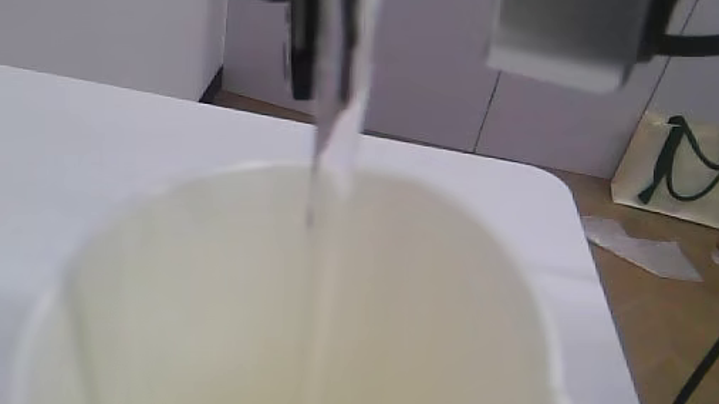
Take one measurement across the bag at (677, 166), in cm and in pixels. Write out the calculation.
Real size ≈ 25.0 cm
Opposite edges: (666, 214), (688, 126)
Size in pixels = √((688 − 666)² + (214 − 126)²) = 91 px
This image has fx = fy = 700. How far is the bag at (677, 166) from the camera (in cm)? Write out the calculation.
Distance from the camera = focal length × real size ÷ size in pixels = 700 × 25.0 ÷ 91 = 192.3 cm
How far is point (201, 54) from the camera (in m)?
1.84
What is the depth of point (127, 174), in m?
0.42
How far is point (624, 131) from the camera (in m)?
2.01
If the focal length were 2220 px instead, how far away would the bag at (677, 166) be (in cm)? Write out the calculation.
Distance from the camera = focal length × real size ÷ size in pixels = 2220 × 25.0 ÷ 91 = 609.9 cm
